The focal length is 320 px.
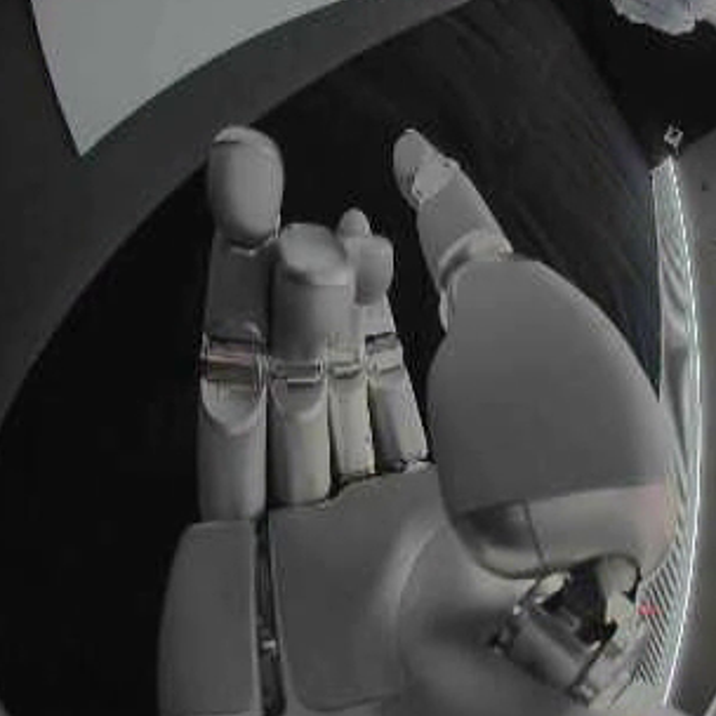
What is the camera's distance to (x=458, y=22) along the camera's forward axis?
41.64 inches

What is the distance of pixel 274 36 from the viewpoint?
237mm

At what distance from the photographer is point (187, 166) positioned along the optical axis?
281mm

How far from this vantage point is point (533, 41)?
1.252 meters

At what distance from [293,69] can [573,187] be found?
4.866 ft

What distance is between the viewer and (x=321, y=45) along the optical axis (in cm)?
31.1

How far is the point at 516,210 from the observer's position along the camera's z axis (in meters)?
1.026

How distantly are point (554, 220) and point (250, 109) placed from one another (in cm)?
126.5

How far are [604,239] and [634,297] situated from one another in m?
0.369

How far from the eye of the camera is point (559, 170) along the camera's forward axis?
1.169 m

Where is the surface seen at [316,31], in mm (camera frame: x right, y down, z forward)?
(-63, -288, 282)

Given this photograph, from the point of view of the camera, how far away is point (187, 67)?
0.174 metres

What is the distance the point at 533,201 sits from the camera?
3.502 feet

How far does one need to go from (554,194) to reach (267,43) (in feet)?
4.420

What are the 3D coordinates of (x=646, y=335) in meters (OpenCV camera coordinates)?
(1.619, -0.029, 1.313)

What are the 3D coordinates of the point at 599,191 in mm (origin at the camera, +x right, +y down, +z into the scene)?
(1324, -708, 1300)
